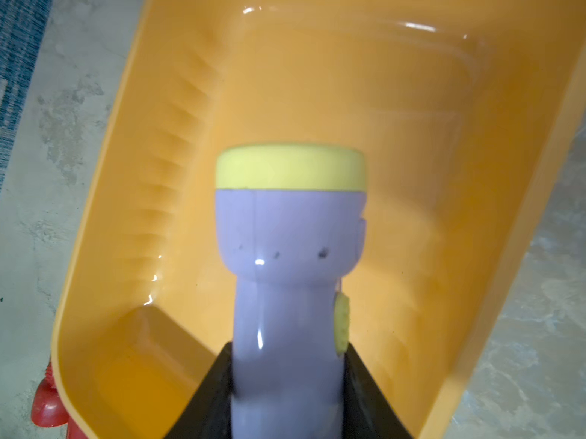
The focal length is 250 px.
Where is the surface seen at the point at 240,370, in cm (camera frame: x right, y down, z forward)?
(-1.6, 4.3, 7.7)

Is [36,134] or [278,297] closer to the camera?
[278,297]

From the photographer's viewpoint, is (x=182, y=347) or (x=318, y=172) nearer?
(x=318, y=172)

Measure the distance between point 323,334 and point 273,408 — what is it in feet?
0.078

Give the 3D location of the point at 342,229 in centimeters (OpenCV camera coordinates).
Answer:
(1.4, 0.3, 7.4)

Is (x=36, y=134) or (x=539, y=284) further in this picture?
(x=36, y=134)

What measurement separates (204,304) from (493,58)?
0.281 m

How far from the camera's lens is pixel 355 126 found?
0.638 ft

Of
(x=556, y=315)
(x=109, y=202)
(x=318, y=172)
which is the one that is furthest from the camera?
(x=109, y=202)

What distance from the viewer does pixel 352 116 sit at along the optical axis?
0.642 ft

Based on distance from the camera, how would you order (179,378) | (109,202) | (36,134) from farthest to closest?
(36,134) → (179,378) → (109,202)

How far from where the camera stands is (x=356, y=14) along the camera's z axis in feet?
0.643

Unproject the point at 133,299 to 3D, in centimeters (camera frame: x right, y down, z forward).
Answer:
(-15.6, 7.3, 24.6)

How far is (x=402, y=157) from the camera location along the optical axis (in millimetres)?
182

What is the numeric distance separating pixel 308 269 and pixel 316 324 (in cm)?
1.6

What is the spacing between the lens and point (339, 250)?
0.074 metres

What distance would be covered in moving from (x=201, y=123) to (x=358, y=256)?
21.2 centimetres

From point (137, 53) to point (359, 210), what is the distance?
7.86 inches

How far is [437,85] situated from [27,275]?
51.5 centimetres

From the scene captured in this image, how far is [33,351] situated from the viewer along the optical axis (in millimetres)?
327

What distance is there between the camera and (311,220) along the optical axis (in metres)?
0.071

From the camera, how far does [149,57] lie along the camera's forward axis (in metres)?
0.186

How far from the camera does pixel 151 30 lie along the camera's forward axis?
7.14 inches
